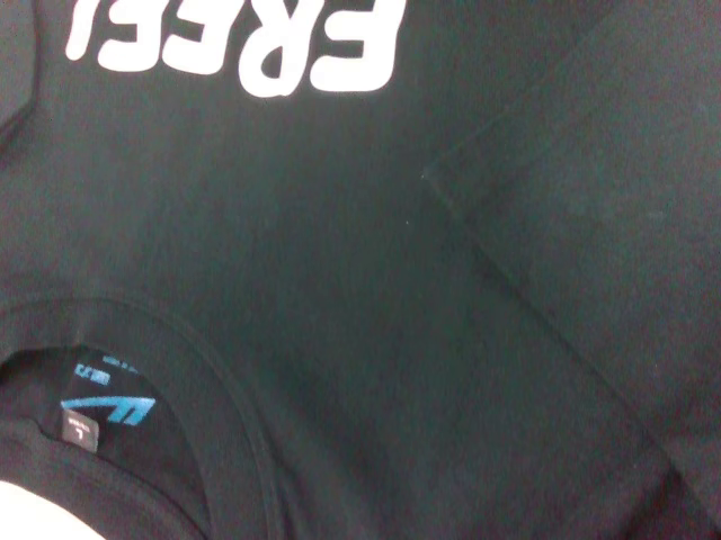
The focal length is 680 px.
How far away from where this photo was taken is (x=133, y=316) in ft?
0.897

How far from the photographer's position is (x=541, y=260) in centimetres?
21.5

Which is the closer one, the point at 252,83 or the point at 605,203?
the point at 605,203

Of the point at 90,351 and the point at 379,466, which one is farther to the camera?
the point at 90,351

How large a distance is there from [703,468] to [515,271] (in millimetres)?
76

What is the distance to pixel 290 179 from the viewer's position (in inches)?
10.22

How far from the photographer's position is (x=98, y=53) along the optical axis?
12.51 inches

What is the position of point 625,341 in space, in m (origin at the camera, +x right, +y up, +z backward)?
(0.075, -0.020, -0.201)

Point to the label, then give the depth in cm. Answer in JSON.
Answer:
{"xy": [81, 430], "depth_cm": 26.6}

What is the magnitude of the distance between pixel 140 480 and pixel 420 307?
122mm

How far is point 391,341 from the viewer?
0.751ft

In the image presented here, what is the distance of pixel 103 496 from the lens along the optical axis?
0.838 feet

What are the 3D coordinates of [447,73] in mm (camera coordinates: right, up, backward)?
(28, 71, -243)

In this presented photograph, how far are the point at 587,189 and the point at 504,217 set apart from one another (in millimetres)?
27

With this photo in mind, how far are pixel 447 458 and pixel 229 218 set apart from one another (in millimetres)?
124

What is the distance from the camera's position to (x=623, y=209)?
20.9 cm

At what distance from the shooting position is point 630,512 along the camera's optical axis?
0.625ft
